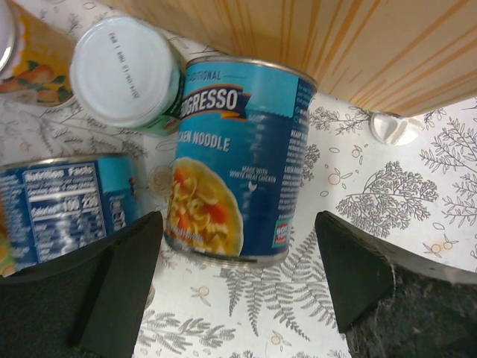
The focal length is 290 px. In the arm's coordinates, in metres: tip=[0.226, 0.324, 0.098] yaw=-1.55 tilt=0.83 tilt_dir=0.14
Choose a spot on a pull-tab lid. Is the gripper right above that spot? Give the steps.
Pull-tab lid: pixel (395, 130)
Where the gripper would land: (241, 216)
Gap right in the picture ≈ 0.100 m
Gap up in the picture ≈ 0.052 m
Picture right, in the arm's axes = (cos(yaw), sin(yaw)) = (cos(-1.55), sin(-1.55)) = (0.021, -1.000)
Picture up, in the arm's axes = (-sin(yaw), cos(yaw)) = (1.000, 0.021)
Move = gap right · picture right + gap up · picture up = 0.100 · (0.021, -1.000) + 0.052 · (1.000, 0.021) = (0.054, -0.099) m
Goal = tip + move = (0.226, 0.324) + (0.054, -0.099) = (0.280, 0.225) m
Length of the move = √(0.054² + (-0.099)²) = 0.113 m
Lined up (within 0.02 m)? 0.113 ≥ 0.02, so no
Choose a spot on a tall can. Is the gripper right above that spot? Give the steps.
Tall can: pixel (35, 51)
Where the gripper would land: (241, 216)
Gap right in the picture ≈ -0.138 m
Gap up in the picture ≈ 0.101 m
Picture right, in the arm's axes = (cos(yaw), sin(yaw)) = (cos(-1.55), sin(-1.55)) = (0.021, -1.000)
Picture up, in the arm's axes = (-sin(yaw), cos(yaw)) = (1.000, 0.021)
Move = gap right · picture right + gap up · picture up = -0.138 · (0.021, -1.000) + 0.101 · (1.000, 0.021) = (0.098, 0.140) m
Goal = tip + move = (0.226, 0.324) + (0.098, 0.140) = (0.324, 0.464) m
Length of the move = √(0.098² + 0.140²) = 0.171 m
Lined up (within 0.02 m)? 0.171 ≥ 0.02, so no
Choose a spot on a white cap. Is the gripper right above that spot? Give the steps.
White cap: pixel (124, 74)
Where the gripper would land: (241, 216)
Gap right in the picture ≈ -0.071 m
Gap up in the picture ≈ 0.081 m
Picture right, in the arm's axes = (cos(yaw), sin(yaw)) = (cos(-1.55), sin(-1.55)) = (0.021, -1.000)
Picture up, in the arm's axes = (-sin(yaw), cos(yaw)) = (1.000, 0.021)
Move = gap right · picture right + gap up · picture up = -0.071 · (0.021, -1.000) + 0.081 · (1.000, 0.021) = (0.080, 0.073) m
Goal = tip + move = (0.226, 0.324) + (0.080, 0.073) = (0.306, 0.397) m
Length of the move = √(0.080² + 0.073²) = 0.108 m
Lined up (within 0.02 m)? 0.108 ≥ 0.02, so no
